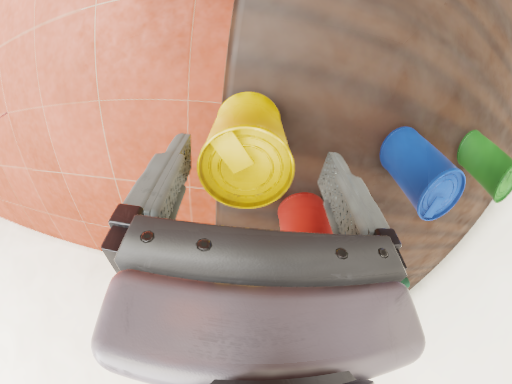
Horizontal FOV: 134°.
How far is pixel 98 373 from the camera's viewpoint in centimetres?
87.2

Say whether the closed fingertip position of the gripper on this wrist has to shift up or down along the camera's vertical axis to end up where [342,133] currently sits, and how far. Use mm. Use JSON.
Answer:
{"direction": "up", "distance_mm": 32}

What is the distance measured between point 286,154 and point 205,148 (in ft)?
0.145

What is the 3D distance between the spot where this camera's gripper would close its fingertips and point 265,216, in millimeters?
118

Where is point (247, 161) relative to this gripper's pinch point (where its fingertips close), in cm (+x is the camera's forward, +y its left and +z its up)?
(-3.2, 0.7, -0.6)

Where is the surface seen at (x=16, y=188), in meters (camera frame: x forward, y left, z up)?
(1.189, 2.289, 0.033)

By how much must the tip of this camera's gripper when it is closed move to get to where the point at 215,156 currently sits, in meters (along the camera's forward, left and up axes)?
(-0.032, 0.025, -0.003)

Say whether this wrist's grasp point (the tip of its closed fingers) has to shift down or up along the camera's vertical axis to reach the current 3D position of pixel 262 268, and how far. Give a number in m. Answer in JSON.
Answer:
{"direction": "down", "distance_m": 0.044}

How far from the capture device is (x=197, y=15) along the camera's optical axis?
0.660 m

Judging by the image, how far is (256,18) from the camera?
0.422 feet

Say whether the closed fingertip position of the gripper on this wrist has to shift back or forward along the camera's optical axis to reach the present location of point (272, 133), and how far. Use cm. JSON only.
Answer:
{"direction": "back", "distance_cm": 4.4}

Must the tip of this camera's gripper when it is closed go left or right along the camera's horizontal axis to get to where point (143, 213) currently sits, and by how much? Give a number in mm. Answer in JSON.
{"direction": "left", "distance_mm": 47}

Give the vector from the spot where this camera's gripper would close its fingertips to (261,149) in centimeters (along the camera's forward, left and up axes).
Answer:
(-3.5, -0.1, 0.0)

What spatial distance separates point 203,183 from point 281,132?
0.055 m

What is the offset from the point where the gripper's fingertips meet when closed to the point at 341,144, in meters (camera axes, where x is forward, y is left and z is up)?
(0.046, -0.081, 0.023)

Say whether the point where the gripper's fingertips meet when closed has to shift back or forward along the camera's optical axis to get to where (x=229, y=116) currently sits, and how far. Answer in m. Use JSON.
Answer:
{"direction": "back", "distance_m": 0.027}

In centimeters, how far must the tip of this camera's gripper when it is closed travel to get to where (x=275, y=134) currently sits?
4.3

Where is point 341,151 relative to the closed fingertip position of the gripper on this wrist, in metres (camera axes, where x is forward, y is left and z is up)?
(0.051, -0.082, 0.017)

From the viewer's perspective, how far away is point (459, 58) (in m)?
0.125

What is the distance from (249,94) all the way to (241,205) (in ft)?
0.290
